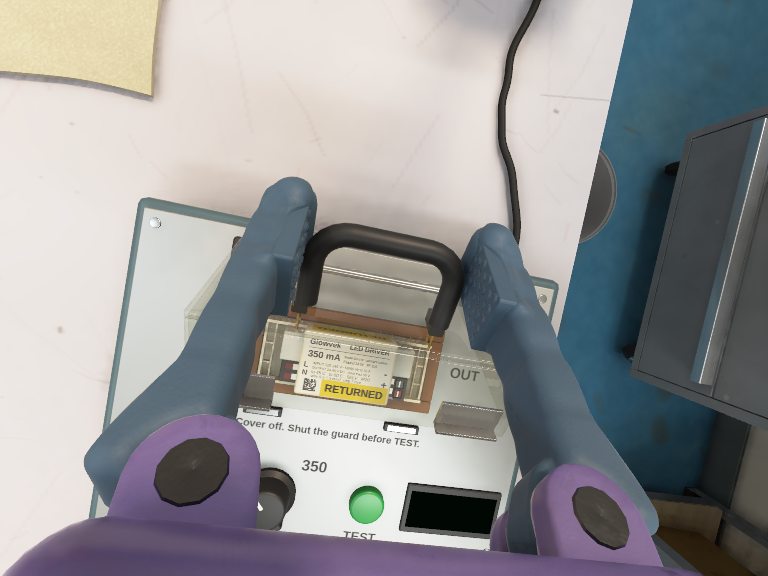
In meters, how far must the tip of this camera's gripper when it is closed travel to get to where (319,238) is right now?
0.027

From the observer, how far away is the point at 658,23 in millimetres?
1110

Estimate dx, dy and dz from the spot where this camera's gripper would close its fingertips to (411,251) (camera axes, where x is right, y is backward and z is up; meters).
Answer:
(0.007, 0.012, -0.005)

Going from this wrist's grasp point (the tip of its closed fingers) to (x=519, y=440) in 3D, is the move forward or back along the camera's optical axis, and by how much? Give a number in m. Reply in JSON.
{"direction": "back", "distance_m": 0.046}

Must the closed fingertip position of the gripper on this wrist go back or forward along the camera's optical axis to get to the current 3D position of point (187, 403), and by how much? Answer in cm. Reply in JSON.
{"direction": "back", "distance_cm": 7.3}

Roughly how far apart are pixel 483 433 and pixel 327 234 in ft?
0.308

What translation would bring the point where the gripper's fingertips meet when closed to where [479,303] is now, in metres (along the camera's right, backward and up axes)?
(0.028, 0.017, -0.022)

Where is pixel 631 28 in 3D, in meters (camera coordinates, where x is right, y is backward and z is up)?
(0.726, -1.100, 0.762)

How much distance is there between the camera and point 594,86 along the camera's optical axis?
30.6cm

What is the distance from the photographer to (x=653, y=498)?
113.3 centimetres

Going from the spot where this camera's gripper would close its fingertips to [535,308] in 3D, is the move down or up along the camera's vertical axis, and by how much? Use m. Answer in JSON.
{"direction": "down", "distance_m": 0.023}

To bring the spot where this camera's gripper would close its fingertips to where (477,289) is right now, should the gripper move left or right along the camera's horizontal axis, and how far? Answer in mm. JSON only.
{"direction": "right", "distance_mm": 28}

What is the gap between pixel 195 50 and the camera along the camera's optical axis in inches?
10.41

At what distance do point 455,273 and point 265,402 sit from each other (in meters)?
0.079

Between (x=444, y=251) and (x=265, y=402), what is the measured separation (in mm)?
81

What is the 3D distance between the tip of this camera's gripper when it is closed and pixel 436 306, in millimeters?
29

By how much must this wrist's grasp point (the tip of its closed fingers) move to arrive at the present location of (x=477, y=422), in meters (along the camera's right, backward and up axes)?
(0.033, -0.007, -0.068)

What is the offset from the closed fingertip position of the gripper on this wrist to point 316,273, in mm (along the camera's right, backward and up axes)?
(-25, 9, -13)

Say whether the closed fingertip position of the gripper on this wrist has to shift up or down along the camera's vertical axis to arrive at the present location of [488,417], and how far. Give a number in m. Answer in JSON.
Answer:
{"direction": "down", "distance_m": 0.066}

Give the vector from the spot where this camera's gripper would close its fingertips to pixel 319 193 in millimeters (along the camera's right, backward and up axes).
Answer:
(-51, -149, 54)
